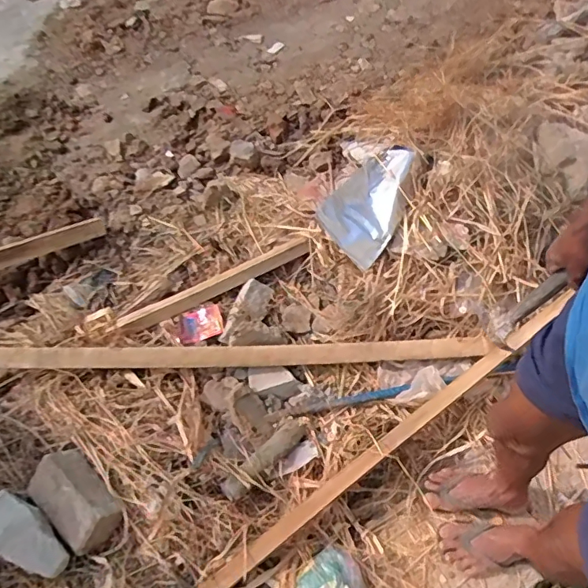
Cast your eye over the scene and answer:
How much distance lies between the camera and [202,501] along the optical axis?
116.6 cm

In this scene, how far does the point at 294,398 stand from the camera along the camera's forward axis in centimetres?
135.6

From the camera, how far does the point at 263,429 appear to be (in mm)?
1300

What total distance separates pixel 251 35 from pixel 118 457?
2009mm

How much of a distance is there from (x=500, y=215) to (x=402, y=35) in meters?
1.31

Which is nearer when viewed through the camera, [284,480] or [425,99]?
[284,480]

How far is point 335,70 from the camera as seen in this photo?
218.9cm

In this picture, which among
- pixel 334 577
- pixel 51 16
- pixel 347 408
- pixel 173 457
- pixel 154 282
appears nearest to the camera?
pixel 334 577

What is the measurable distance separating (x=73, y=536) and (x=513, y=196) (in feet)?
4.73

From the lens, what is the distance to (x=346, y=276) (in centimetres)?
145.9

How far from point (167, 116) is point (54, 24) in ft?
2.74

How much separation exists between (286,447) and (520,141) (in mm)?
1226

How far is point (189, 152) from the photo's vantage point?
1958mm

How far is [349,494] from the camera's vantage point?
1.23 metres

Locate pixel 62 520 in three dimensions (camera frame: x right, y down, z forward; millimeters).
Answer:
(-492, 490, 1164)

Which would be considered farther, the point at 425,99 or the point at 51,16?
the point at 51,16

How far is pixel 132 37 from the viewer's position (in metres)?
2.42

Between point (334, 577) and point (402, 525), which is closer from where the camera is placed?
point (334, 577)

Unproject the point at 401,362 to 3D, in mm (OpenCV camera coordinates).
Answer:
(300, 189, 1371)

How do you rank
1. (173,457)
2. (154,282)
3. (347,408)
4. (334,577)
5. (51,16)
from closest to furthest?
(334,577), (173,457), (347,408), (154,282), (51,16)

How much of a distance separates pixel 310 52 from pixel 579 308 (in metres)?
2.07

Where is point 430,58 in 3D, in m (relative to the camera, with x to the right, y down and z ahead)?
(0.607, -1.040, 2.165)

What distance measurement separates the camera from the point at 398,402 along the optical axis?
1304 millimetres
